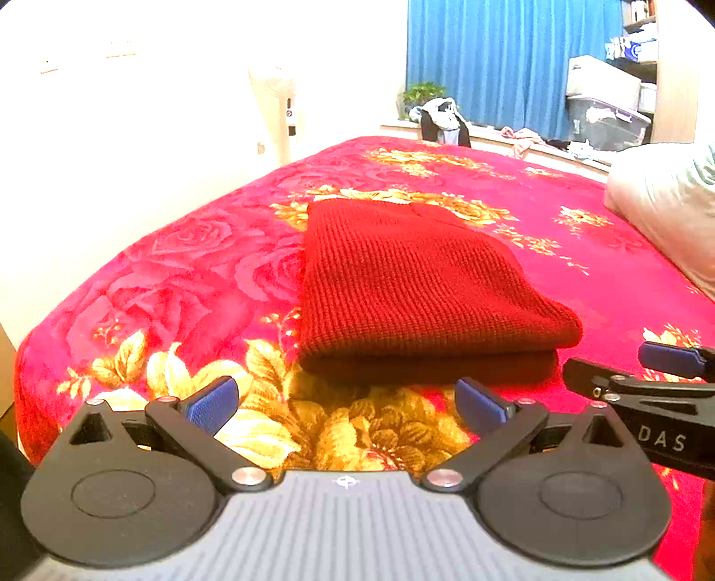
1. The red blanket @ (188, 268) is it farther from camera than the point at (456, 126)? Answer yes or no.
no
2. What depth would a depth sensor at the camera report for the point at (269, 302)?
about 385 mm
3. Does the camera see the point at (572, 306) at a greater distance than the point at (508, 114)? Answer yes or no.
no
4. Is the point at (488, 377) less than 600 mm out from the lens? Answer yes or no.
yes
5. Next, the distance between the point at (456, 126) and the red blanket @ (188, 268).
about 1951 mm
